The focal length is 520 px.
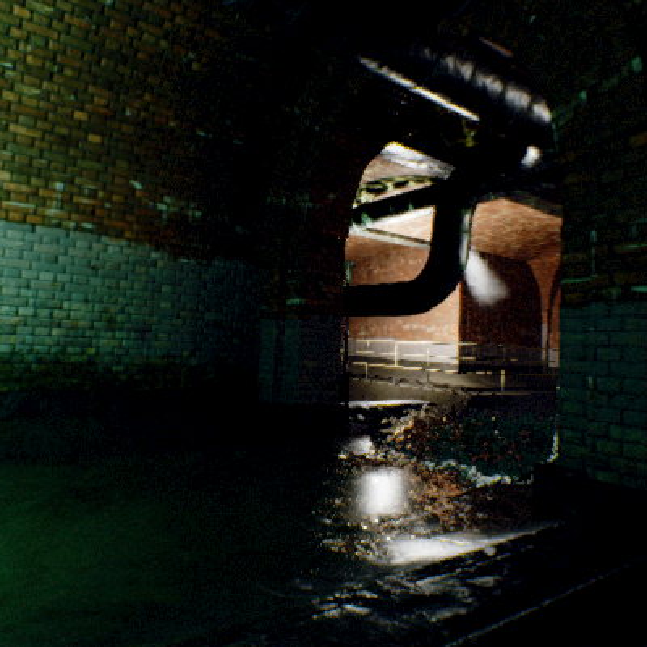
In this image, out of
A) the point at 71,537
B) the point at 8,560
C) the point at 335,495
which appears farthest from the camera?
the point at 335,495

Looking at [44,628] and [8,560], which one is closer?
[44,628]

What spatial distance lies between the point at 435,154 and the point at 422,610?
26.3 feet

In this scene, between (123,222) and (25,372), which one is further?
(123,222)

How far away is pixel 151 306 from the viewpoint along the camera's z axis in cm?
580

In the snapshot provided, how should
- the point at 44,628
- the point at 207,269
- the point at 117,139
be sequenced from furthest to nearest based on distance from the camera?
the point at 207,269 > the point at 117,139 > the point at 44,628

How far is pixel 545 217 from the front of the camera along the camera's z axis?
1332 cm

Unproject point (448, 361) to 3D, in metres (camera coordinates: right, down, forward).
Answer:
(4.01, 1.20, 16.86)

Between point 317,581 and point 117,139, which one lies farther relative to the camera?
point 117,139

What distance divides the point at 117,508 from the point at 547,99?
4.44 meters

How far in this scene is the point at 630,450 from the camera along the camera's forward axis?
3.12m

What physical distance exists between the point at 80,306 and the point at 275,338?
87.6 inches

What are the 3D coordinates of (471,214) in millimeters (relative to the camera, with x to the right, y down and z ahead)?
(2337, -1751, 8252)

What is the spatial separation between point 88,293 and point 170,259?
99 centimetres

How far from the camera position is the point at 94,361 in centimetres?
545

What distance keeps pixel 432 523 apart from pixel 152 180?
178 inches

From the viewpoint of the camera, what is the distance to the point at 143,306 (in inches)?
226

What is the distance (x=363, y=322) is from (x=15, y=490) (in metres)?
16.9

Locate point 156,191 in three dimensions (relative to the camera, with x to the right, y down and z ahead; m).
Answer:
(-1.90, -1.50, 5.76)

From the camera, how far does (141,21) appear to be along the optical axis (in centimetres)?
490

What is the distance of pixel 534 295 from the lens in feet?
63.4

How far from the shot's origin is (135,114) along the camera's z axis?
539 centimetres

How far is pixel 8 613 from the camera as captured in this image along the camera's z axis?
2.18 metres
